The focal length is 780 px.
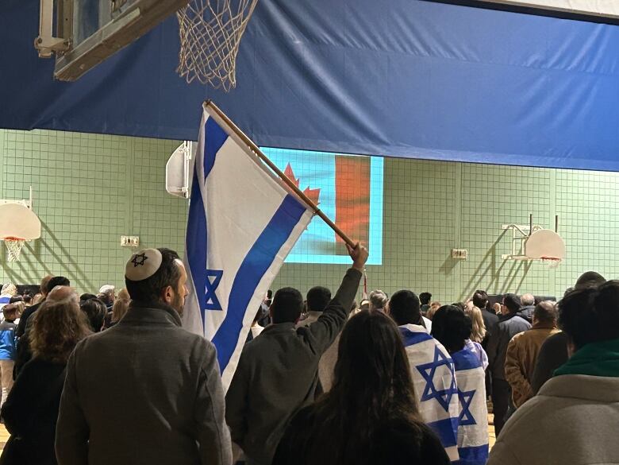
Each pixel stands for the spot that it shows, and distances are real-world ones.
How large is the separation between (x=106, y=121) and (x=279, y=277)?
1028 cm

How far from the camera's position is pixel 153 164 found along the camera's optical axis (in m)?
15.9

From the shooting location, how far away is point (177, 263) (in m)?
2.96

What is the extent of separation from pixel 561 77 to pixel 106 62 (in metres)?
4.49

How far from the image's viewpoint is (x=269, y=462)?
12.8ft

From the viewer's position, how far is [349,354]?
213 centimetres

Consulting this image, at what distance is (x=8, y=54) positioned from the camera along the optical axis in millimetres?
6262

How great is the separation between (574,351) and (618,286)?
210 mm

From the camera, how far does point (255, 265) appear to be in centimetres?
379

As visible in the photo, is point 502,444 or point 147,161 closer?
point 502,444

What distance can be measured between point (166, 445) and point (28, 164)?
13383mm

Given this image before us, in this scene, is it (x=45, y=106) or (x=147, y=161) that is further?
(x=147, y=161)

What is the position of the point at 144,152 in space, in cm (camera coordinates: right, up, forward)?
(-334, 162, 1583)

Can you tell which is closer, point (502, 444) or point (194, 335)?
point (502, 444)

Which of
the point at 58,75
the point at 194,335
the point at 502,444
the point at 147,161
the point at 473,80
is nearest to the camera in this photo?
the point at 502,444

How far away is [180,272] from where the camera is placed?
9.76 feet

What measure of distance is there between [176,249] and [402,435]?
14.5 metres

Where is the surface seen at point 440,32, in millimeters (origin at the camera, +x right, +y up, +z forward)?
(1276, 1936, 7625)

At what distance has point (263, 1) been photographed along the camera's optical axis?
23.0 feet

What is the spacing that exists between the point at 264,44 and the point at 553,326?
349cm

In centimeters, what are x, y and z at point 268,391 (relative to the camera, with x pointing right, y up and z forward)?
(-20, -78, 385)

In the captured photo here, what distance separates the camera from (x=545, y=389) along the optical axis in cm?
188

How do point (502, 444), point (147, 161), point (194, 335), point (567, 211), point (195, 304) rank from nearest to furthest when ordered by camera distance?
1. point (502, 444)
2. point (194, 335)
3. point (195, 304)
4. point (147, 161)
5. point (567, 211)
